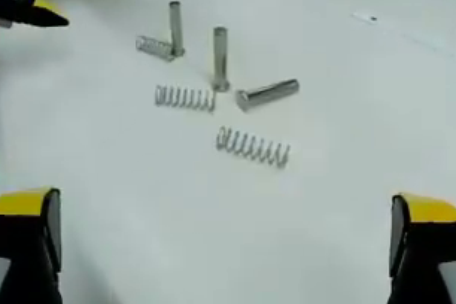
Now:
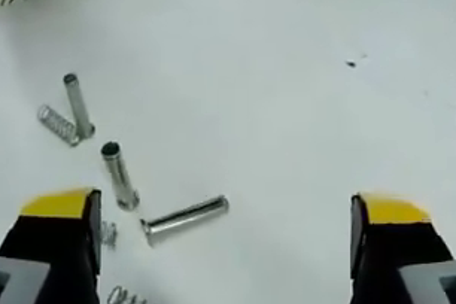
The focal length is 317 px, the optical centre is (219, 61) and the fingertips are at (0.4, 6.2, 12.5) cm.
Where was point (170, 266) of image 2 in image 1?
[261, 119]
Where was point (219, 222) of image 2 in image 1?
[293, 97]
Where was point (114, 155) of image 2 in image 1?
[221, 34]
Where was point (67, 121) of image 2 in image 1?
[164, 42]
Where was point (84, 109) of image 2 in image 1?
[180, 33]
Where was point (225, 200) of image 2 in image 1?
[297, 82]
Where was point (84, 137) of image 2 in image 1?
[177, 56]
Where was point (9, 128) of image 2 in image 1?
[105, 57]
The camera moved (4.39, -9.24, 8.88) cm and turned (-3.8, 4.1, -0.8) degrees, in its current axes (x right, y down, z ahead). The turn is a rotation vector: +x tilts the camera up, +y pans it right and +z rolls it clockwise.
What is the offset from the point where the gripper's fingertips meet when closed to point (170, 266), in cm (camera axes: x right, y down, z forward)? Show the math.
Same point in image 1: (261, 119)
Lens distortion: too large to triangulate
Depth ≈ 16.1 cm
Right of the camera ≈ -3.0 cm
Down from the camera ≈ 12.4 cm
Offset = (right, down, depth) - fingertips = (-3.0, 12.4, 16.1) - (0.4, 6.2, 12.5) = (-3.4, 6.2, 3.6) cm
Would closing now pinch that exact spot? no
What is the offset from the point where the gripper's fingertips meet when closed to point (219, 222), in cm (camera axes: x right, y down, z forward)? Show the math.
Same point in image 1: (293, 97)
Lens distortion: too large to triangulate
Depth ≈ 19.1 cm
Right of the camera ≈ 0.0 cm
Down from the camera ≈ 10.7 cm
Offset = (right, down, depth) - fingertips = (0.0, 10.7, 19.1) - (0.4, 6.2, 12.5) = (-0.4, 4.5, 6.6) cm
Would closing now pinch that exact spot? no
